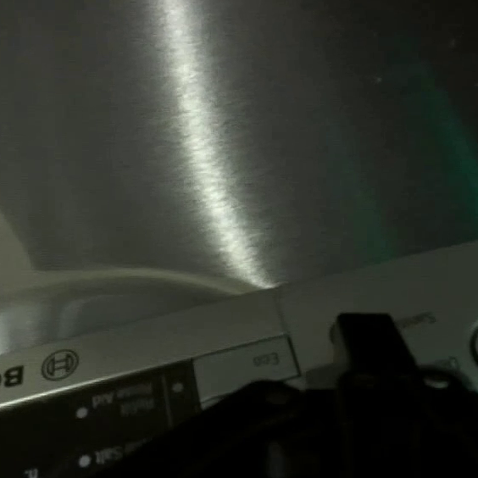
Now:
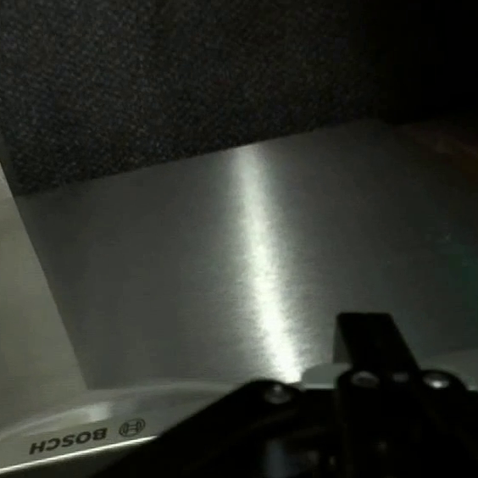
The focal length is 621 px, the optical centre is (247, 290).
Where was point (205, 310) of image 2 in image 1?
[137, 152]
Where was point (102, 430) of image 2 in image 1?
[17, 371]
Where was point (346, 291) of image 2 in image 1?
[323, 123]
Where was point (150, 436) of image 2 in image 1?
[87, 380]
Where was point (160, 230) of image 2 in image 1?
[61, 22]
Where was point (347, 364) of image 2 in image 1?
on the gripper
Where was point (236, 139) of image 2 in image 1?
out of view
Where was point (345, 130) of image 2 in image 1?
out of view
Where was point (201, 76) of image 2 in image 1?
out of view
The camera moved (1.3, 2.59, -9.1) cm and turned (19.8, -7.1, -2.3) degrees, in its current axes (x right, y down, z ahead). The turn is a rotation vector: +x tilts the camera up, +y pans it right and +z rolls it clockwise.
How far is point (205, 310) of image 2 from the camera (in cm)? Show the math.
Same point in image 1: (137, 152)
Lens distortion: small
With the camera's turn undone = (137, 152) rotated by (-19.8, 7.1, 2.3) degrees = (218, 367)
Shift in y = 367 − 310 = 57 px
Pixels from centre = 367 − 290 = 77 px
Depth = (focal length × move down − pixels from centre × move ahead) ÷ shift = (621 × 2.59 − 77 × (-9.1)) ÷ 57 = (1608.39 − (-700.7)) ÷ 57 = 2309.09 ÷ 57 = 40.5 cm
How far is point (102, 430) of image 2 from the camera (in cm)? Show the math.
Same point in image 1: (17, 371)
Lens distortion: small
With the camera's turn undone = (17, 371) rotated by (-19.8, 7.1, 2.3) degrees = (74, 592)
Shift in y = 592 − 430 = 162 px
Pixels from centre = 592 − 290 = 302 px
Depth = (focal length × move down − pixels from centre × move ahead) ÷ shift = (621 × 2.59 − 302 × (-9.1)) ÷ 162 = (1608.39 − (-2748.2)) ÷ 162 = 4356.59 ÷ 162 = 26.9 cm
